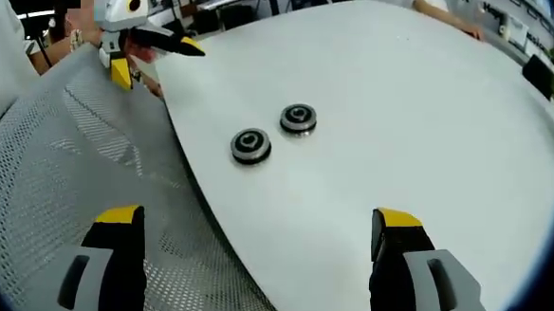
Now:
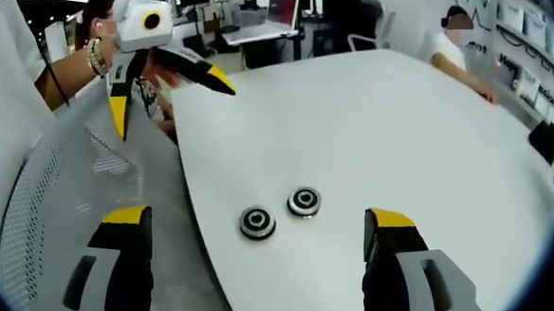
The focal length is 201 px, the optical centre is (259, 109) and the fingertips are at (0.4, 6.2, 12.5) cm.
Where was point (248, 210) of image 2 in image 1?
[239, 133]
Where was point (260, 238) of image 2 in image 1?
[254, 161]
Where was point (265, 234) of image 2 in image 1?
[259, 156]
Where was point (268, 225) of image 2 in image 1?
[261, 146]
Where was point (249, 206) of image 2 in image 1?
[240, 130]
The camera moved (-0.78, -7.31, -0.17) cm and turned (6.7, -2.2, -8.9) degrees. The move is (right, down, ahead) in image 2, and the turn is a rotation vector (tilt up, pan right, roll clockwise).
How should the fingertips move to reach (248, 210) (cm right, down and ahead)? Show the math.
Match in image 1: (239, 133)
Lens distortion: too large to triangulate
Estimated depth ≈ 22.3 cm
Right of the camera ≈ -1.4 cm
Down from the camera ≈ 12.2 cm
Offset = (right, down, depth) − fingertips = (-1.4, 12.2, 22.3) − (0.4, 6.2, 12.5) = (-1.8, 6.0, 9.8) cm
Between the fingers? no
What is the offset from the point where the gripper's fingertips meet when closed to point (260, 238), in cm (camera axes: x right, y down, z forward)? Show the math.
Match in image 1: (254, 161)
Lens distortion: too large to triangulate
Estimated depth ≈ 19.7 cm
Right of the camera ≈ 0.1 cm
Down from the camera ≈ 14.8 cm
Offset = (right, down, depth) − fingertips = (0.1, 14.8, 19.7) − (0.4, 6.2, 12.5) = (-0.3, 8.6, 7.2) cm
Between the fingers? no
